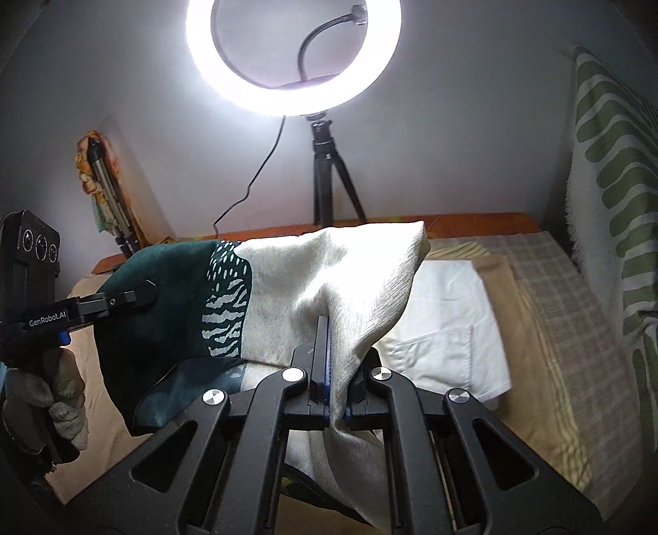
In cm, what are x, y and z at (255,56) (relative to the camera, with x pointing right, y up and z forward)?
(-9.9, 26.8, 24.1)

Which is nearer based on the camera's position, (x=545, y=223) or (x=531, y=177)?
(x=531, y=177)

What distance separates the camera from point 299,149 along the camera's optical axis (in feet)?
1.246

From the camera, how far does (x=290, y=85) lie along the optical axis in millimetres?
260

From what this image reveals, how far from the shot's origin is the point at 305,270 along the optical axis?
0.167 metres

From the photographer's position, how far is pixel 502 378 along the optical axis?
0.175m

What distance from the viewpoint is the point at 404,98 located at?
32.1 cm

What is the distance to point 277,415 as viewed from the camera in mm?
61

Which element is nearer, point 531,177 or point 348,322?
point 348,322

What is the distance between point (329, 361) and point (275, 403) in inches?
1.17

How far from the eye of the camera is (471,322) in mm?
229

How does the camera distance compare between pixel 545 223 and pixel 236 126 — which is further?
pixel 545 223

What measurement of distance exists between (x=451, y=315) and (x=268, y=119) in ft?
1.224

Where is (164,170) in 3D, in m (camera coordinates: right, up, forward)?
(-0.329, 0.178, 0.400)

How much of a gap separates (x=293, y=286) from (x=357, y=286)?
62 mm

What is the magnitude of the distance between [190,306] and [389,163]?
0.371 metres

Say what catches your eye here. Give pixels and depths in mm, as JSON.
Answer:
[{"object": "green-and-cream cloth", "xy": [288, 288], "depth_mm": 169}, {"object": "white folded garment", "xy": [448, 325], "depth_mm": 232}]

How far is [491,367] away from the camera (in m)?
0.187
